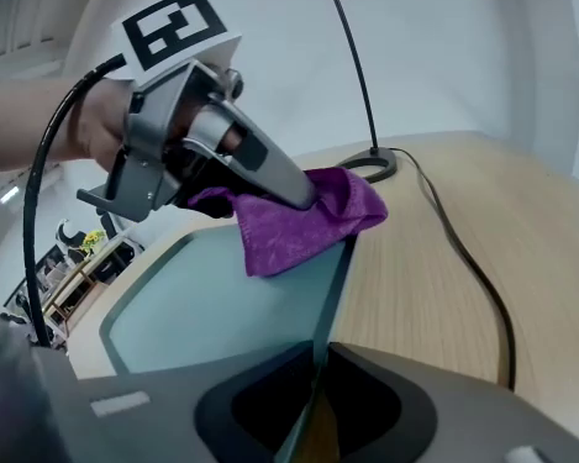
Of the two, the point at 340,190 and the tray @ 196,303, which one is farther back? Format: JSON
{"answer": "tray @ 196,303"}
From where the camera sits, does the point at 479,159 lie nearer than the point at 296,303? Format: JSON
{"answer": false}
Estimate the distance from the camera to the cloth @ 296,221. (Unit: inches) Format: JSON
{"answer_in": 6.1}
Let me know how far beyond the point at 459,358 the point at 289,145 sits along the viewing direction. (Unit: inches) Format: JSON
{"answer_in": 31.0}
Is the separation between the point at 441,211 and the camera under 10in? Format: JSON
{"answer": true}
Depth to the point at 299,295, please. (Unit: inches) Format: JSON
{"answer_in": 5.8}
